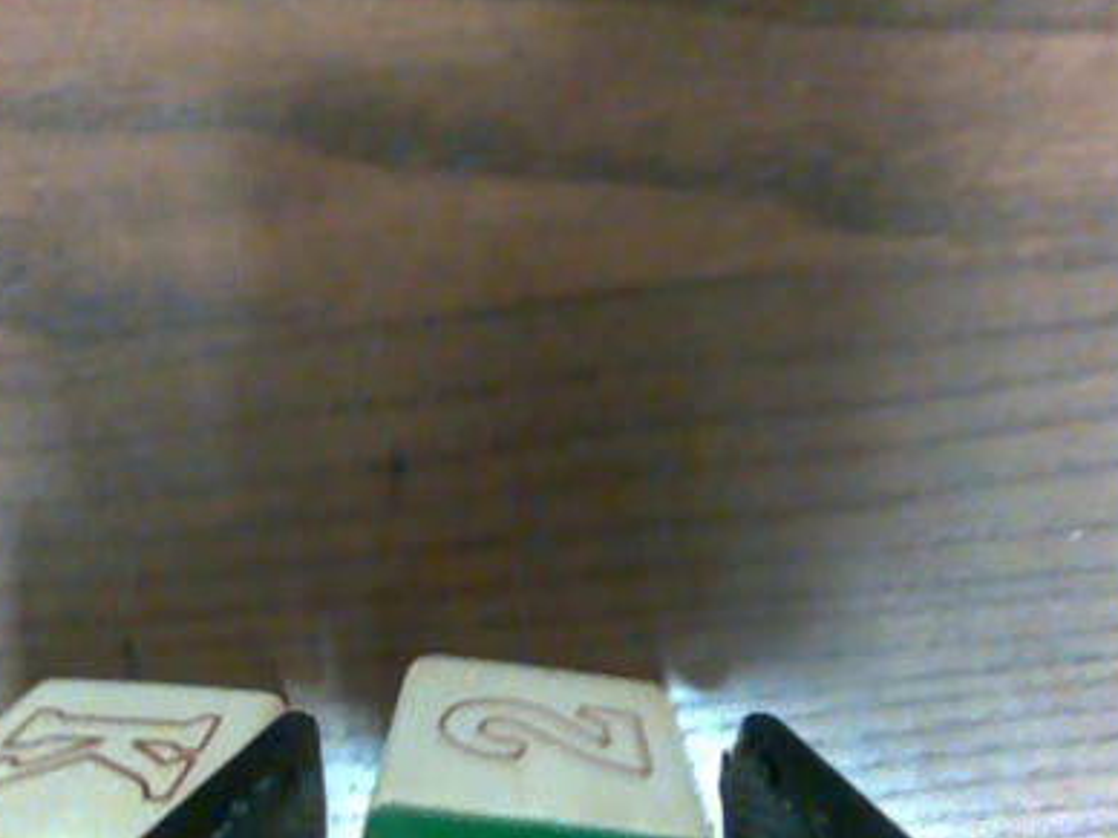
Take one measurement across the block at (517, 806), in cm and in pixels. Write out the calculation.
True span ≈ 2.9 cm
Edges: (373, 806), (701, 806)
Span in the image = 701 - 373 = 328 px
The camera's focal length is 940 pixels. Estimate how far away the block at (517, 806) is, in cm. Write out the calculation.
Depth = focal length × true span / span in the image = 940 × 2.9 / 328 = 8.3 cm
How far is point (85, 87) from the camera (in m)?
0.095
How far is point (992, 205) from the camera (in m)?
0.097
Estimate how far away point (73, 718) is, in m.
0.100
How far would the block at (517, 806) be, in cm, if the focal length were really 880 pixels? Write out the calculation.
Depth = focal length × true span / span in the image = 880 × 2.9 / 328 = 7.8 cm
